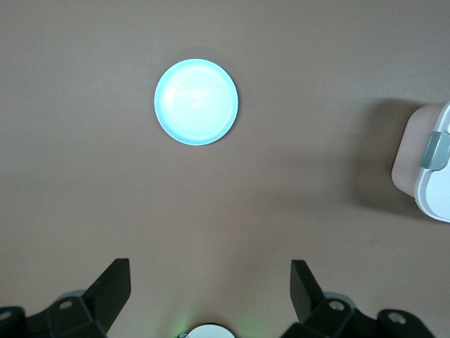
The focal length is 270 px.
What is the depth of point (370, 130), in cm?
60.8
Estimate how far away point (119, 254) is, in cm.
69.2
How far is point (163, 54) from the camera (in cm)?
59.3
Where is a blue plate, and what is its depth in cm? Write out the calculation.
Position in the image: (195, 94)
Edge pixels: (196, 59), (196, 145)
Apparent size = 145 - 59 = 86 px
True size: about 18.4 cm
Depth = focal length * true size / apparent size = 270 * 18.4 / 86 = 57.8 cm
